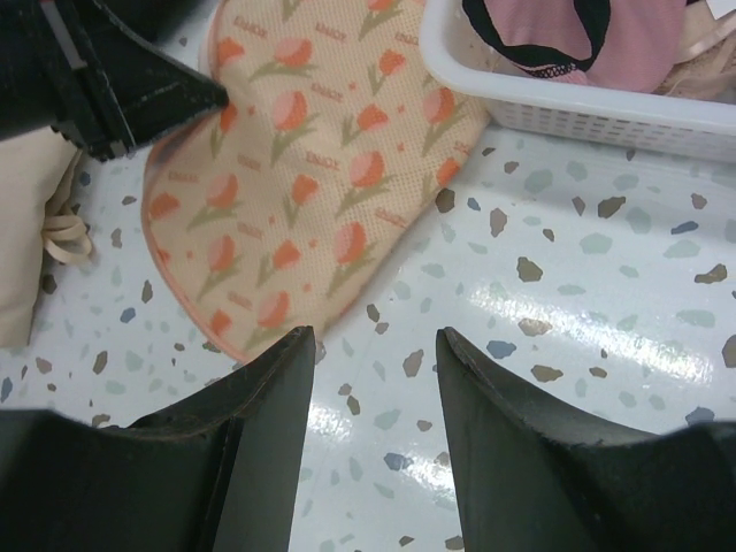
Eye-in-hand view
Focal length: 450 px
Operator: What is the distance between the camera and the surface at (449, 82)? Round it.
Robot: about 23cm
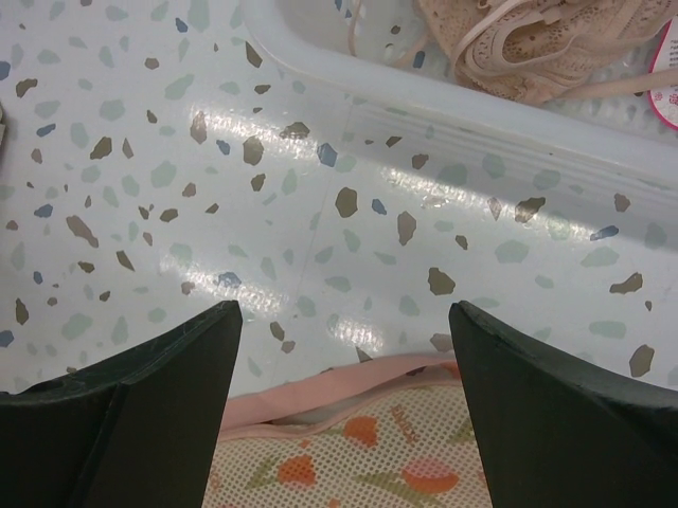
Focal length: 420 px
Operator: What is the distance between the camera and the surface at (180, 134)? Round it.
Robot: about 28cm
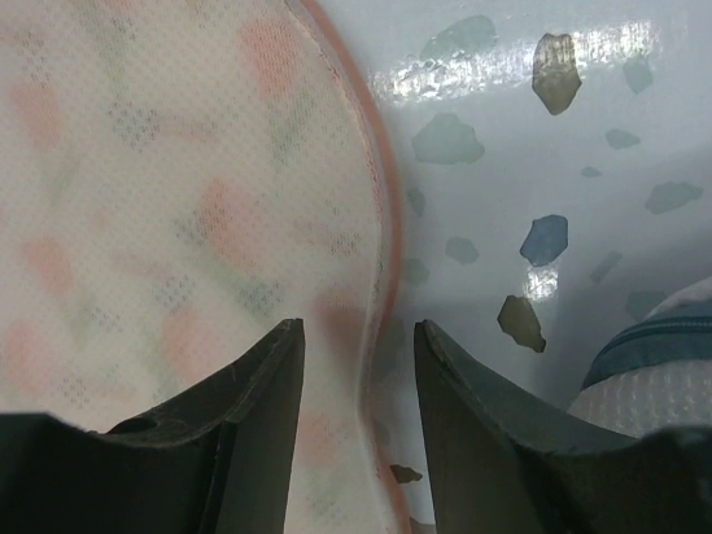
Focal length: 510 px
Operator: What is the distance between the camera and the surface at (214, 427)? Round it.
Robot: about 7cm
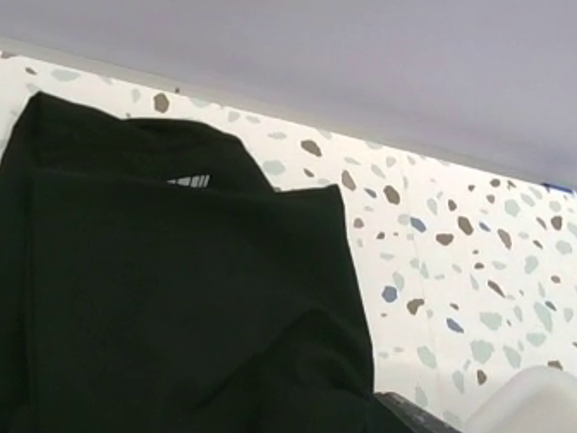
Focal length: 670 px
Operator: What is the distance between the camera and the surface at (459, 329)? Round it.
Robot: about 52cm
